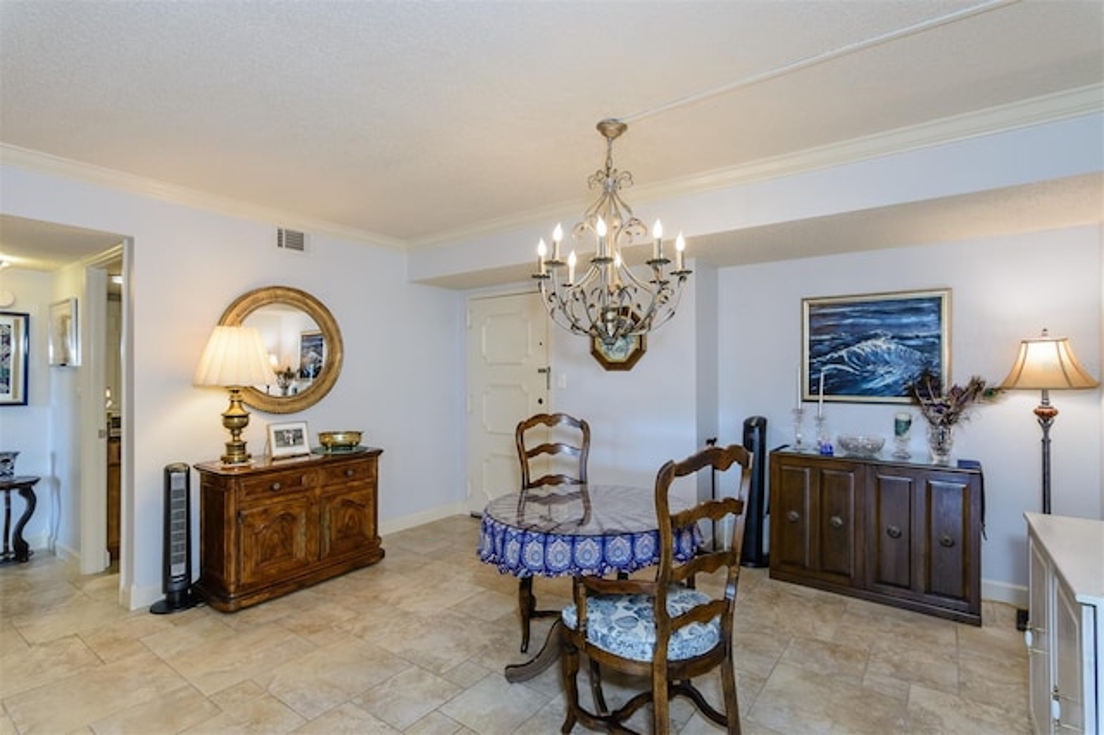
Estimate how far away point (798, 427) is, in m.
3.693
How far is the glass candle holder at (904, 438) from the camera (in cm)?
327.1
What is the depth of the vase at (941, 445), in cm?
307.6
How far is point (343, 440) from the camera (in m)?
3.737
